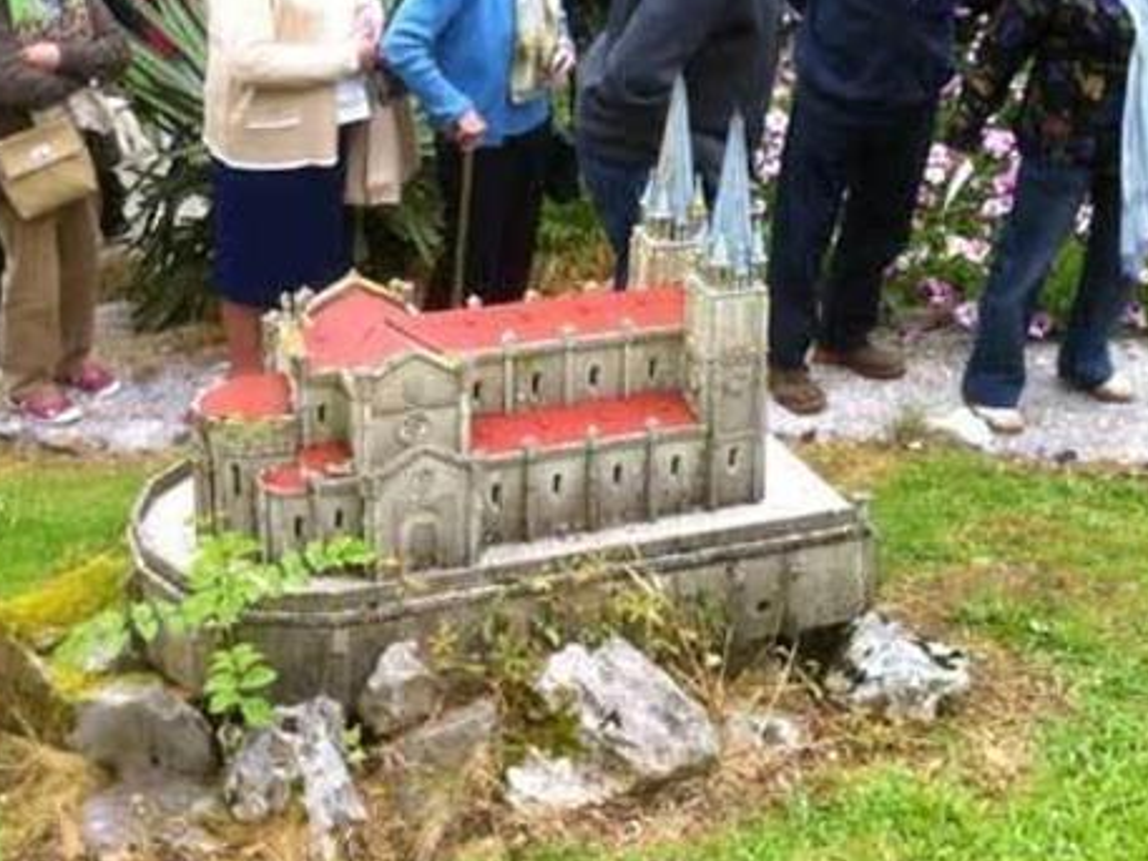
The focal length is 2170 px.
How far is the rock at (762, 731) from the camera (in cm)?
452.0
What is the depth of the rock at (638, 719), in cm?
435.2
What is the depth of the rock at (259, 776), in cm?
418.0
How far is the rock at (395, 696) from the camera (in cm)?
426.2
